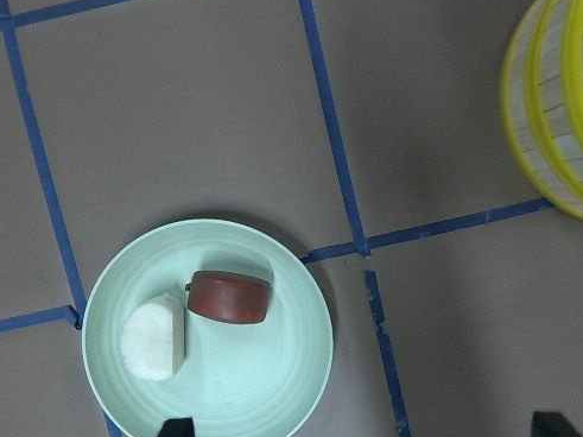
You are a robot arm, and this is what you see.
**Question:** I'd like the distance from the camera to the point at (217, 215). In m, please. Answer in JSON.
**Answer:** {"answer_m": 0.464}

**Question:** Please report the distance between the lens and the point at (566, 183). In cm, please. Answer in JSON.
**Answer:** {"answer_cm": 38.1}

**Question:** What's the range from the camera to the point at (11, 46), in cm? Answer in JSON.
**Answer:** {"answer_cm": 46.5}

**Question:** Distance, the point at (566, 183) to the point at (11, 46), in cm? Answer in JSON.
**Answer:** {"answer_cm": 44.7}

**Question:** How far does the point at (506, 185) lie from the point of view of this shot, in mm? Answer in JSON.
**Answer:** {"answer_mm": 451}

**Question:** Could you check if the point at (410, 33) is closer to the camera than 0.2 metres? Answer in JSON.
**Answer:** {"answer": false}

